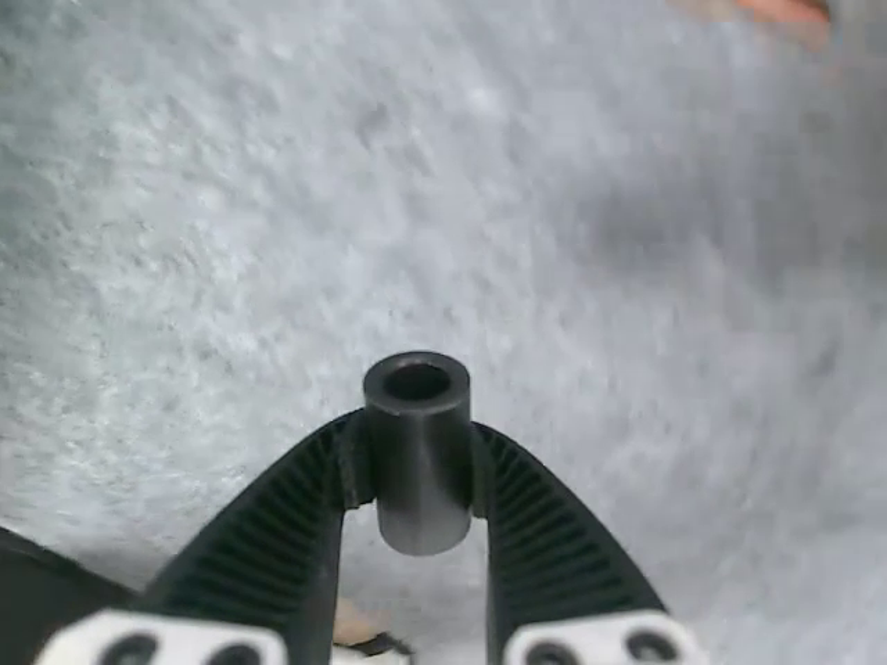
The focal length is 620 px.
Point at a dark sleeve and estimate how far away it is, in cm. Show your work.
Pixel: (419, 471)
Edges: (413, 353), (430, 554)
Apparent span = √((430 − 413)² + (554 − 353)²) = 202 px
Actual span ≈ 4.2 cm
Distance = focal length × actual span / apparent span = 620 × 4.2 / 202 = 12.9 cm
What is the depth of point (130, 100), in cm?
16.7
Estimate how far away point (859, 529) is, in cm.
23.6
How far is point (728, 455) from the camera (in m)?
0.220
